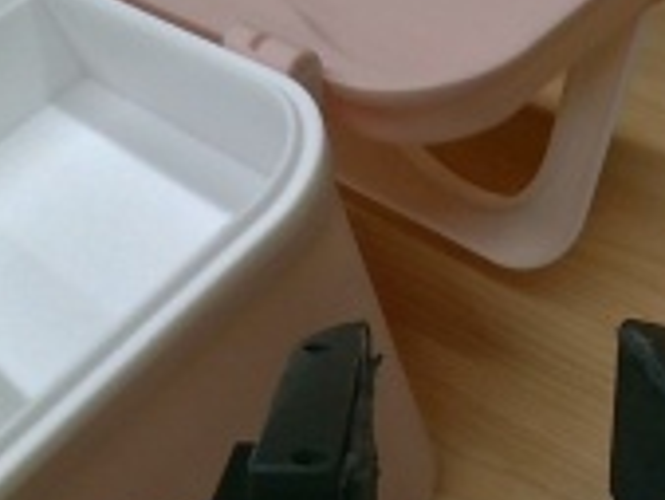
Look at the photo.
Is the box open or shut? The box is open.
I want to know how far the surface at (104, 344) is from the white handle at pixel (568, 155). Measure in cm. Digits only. 14.5
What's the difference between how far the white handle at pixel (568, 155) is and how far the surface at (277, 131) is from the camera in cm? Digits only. 6.6
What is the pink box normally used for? Storing things
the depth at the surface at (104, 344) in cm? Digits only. 12.6
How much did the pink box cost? I can't tell the box's price from the photo.
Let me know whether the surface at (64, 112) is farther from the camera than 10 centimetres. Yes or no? Yes.
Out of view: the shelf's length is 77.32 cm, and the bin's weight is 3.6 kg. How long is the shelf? The shelf is 77.32 cm long.
